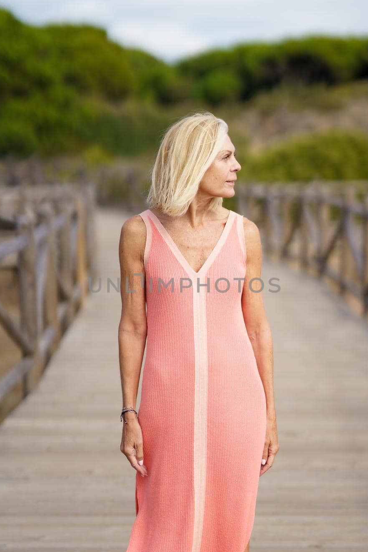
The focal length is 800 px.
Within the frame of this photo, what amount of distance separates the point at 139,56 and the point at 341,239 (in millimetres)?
54488

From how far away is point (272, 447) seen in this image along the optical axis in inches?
85.1

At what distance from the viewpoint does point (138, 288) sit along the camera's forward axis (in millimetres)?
2078

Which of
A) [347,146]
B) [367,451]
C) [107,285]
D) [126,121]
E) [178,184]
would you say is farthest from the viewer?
[126,121]

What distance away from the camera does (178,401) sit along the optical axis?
6.56 feet

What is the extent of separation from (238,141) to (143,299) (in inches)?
853

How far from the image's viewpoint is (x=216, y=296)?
2023 millimetres

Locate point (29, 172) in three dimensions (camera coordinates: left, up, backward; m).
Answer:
(4.51, 3.01, -23.43)

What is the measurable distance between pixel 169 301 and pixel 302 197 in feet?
29.3

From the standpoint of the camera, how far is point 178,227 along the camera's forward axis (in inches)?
81.6

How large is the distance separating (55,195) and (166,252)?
970 centimetres

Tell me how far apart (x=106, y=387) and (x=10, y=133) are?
2690 cm

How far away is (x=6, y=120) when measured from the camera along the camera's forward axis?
30.3 metres

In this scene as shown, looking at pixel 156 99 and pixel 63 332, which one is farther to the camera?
pixel 156 99

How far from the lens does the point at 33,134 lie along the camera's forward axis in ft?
105

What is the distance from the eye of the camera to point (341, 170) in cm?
1854

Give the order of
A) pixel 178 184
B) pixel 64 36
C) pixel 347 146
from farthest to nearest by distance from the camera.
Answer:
1. pixel 64 36
2. pixel 347 146
3. pixel 178 184

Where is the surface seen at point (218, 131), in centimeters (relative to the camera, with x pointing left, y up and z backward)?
(-8, 36, -199)

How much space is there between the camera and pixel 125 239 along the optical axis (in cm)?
208

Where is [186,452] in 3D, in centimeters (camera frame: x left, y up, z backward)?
(-1, -44, -200)

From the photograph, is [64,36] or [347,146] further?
[64,36]

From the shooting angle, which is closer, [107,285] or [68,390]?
[68,390]

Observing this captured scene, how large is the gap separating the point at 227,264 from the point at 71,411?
2.78 metres
